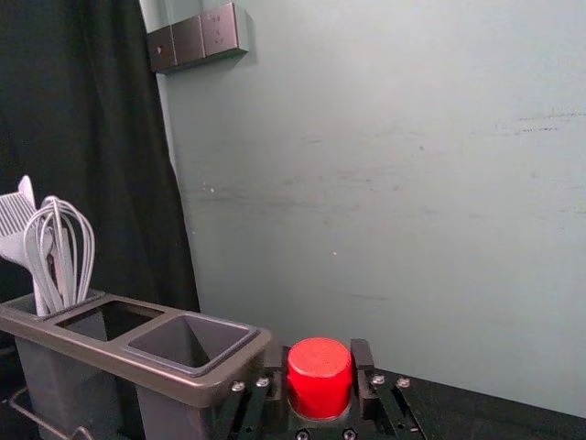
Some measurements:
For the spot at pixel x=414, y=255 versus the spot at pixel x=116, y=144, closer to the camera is the spot at pixel x=414, y=255.
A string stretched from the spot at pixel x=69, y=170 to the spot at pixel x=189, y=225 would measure 0.300m.
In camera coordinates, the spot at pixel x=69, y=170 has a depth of 0.785m.
